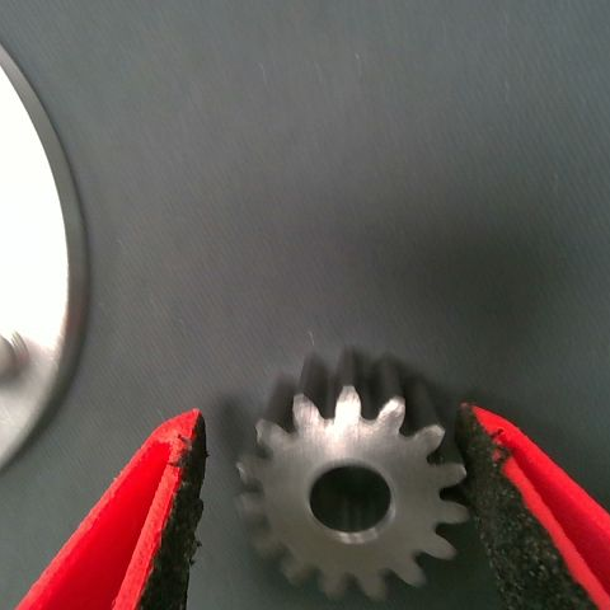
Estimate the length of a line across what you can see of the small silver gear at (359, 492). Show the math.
True span ≈ 3.6 cm
Edge pixels: (240, 496), (439, 490)
Apparent span = √((439 - 240)² + (496 - 490)²) = 199 px
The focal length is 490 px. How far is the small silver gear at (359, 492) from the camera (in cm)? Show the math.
Depth = focal length · true span / apparent span = 490 · 3.6 / 199 = 8.9 cm
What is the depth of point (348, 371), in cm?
9.8
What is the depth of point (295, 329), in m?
0.106
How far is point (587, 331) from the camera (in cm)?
9.9
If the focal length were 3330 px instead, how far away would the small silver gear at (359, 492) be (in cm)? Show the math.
Depth = focal length · true span / apparent span = 3330 · 3.6 / 199 = 60.2 cm
